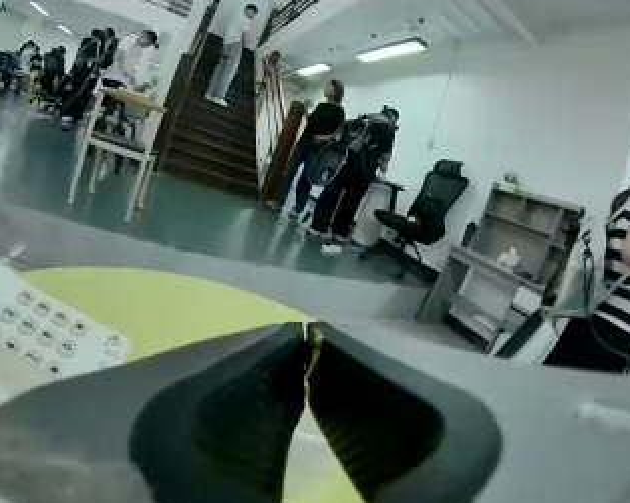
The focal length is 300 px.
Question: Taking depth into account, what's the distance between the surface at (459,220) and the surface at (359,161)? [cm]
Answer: approximately 102.9 cm

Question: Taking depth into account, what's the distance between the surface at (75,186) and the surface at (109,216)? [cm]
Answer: approximately 25.2 cm

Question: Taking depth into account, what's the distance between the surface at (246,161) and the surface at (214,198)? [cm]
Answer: approximately 102.5 cm

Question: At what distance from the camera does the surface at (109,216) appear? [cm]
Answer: approximately 148.6 cm

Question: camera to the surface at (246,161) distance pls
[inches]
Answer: approximately 139.6 in

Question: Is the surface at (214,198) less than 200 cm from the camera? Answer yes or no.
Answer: no

